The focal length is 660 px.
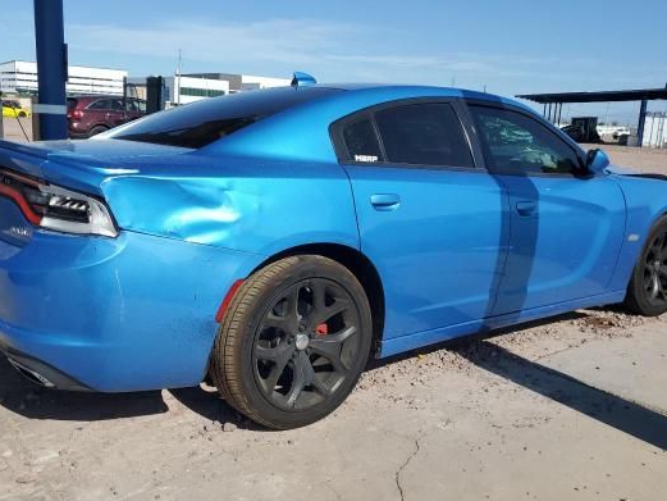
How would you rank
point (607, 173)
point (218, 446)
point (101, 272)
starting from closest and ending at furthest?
point (101, 272), point (218, 446), point (607, 173)

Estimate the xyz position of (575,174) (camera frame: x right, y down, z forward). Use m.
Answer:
(1.52, -0.47, 4.16)

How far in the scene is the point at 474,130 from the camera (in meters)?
3.66

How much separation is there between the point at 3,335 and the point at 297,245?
123 centimetres

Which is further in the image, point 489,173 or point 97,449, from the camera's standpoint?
point 489,173

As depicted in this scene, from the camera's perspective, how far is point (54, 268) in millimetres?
2379

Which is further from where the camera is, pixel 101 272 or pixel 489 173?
pixel 489 173

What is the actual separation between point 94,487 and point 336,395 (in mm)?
1113

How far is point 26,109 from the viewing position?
49249 millimetres

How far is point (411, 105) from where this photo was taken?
3426 millimetres

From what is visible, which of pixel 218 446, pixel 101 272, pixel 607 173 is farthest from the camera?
pixel 607 173

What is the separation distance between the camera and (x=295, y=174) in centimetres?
281

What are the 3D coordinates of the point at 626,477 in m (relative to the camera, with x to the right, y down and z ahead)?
(1.21, 0.93, 2.75)

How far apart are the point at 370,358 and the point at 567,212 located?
4.85ft

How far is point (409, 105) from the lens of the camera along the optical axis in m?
3.41

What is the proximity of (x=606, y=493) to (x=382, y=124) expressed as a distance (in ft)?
6.24

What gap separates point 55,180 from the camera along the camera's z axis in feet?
7.97

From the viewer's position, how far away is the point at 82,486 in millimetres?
2445

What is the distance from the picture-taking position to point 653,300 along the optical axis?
4896mm

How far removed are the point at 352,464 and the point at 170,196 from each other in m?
1.31

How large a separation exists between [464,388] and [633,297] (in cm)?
198

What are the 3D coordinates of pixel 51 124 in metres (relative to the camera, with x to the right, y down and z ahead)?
(-3.68, -1.64, 8.46)

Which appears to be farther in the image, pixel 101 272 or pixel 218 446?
pixel 218 446
